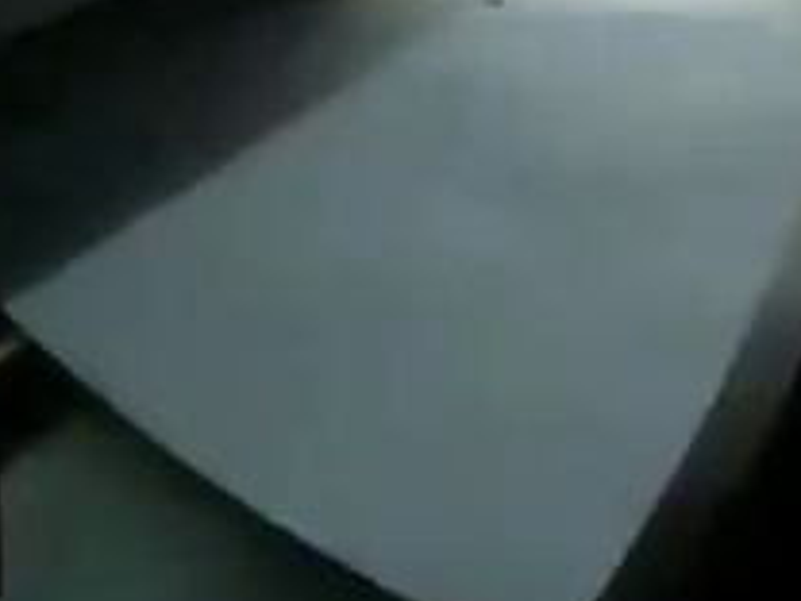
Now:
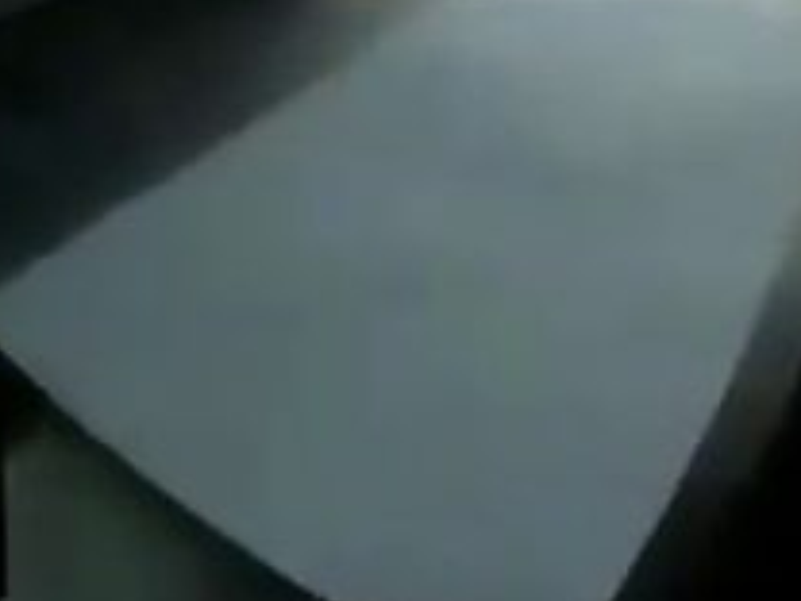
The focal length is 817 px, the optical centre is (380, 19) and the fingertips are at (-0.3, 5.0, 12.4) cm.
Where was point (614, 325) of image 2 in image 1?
[617, 327]
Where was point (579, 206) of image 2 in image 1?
[587, 215]
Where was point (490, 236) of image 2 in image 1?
[503, 243]
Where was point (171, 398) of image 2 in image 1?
[205, 392]
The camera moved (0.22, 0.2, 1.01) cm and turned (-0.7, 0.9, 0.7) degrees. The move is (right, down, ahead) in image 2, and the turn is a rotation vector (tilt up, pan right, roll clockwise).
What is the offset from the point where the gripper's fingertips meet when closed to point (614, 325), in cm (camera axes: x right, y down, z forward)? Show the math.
Match in image 1: (617, 327)
Lens distortion: too large to triangulate
Depth by eye ≈ 13.4 cm
Right of the camera ≈ 4.2 cm
Down from the camera ≈ 5.4 cm
Offset = (right, down, depth) − fingertips = (4.2, 5.4, 13.4) − (-0.3, 5.0, 12.4) = (4.5, 0.4, 1.0) cm
If I closed now, would that point be between the fingertips? maybe
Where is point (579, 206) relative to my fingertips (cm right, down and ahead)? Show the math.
Match in image 1: (587, 215)
Lens distortion: small
Without the rotation = (587, 215) rotated by (0.7, -0.9, -0.7) degrees = (575, 201)
Disparity in y = 201 − 206 = -5 px, too small to triangulate
Depth by eye ≈ 17.1 cm
Right of the camera ≈ 4.3 cm
Down from the camera ≈ 4.1 cm
Offset = (right, down, depth) − fingertips = (4.3, 4.1, 17.1) − (-0.3, 5.0, 12.4) = (4.6, -0.9, 4.7) cm
If I closed now, would that point be between the fingertips? no
